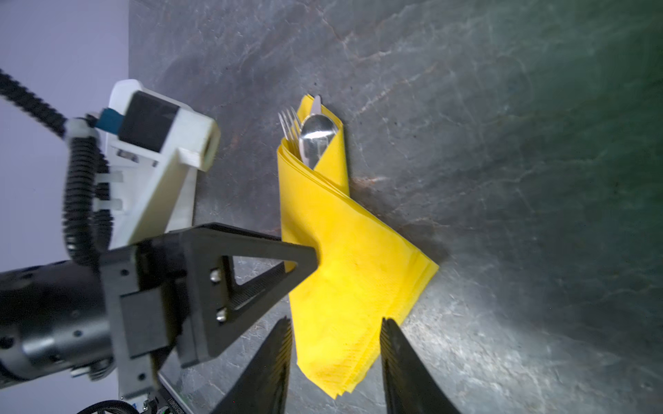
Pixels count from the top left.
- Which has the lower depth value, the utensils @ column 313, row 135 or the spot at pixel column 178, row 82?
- The utensils @ column 313, row 135.
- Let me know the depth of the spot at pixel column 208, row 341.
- 125 mm.
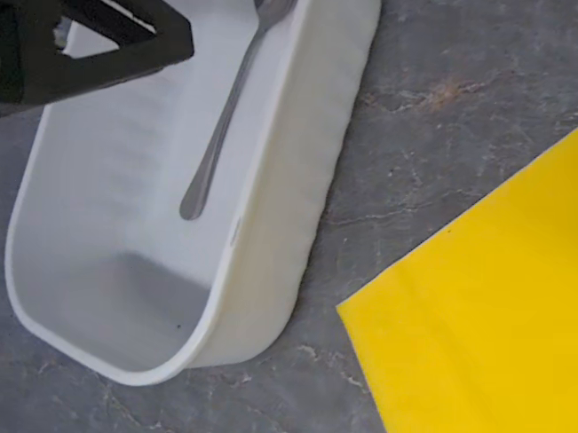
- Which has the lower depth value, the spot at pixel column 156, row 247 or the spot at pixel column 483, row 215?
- The spot at pixel column 483, row 215.
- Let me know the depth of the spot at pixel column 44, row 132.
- 385 mm.
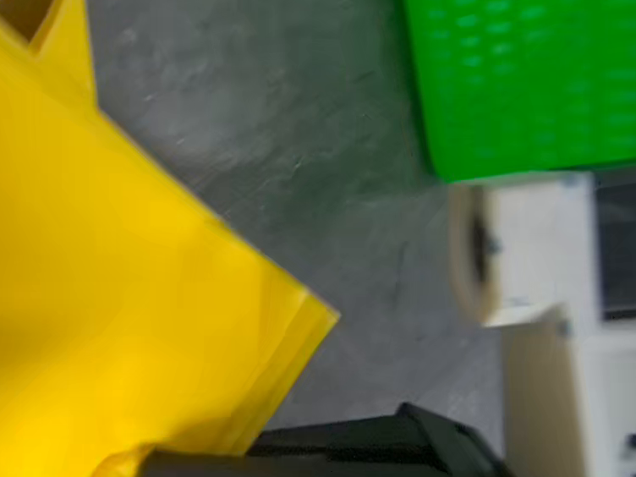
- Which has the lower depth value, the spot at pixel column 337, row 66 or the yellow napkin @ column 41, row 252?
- The yellow napkin @ column 41, row 252.
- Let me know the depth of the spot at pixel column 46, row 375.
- 121 mm.
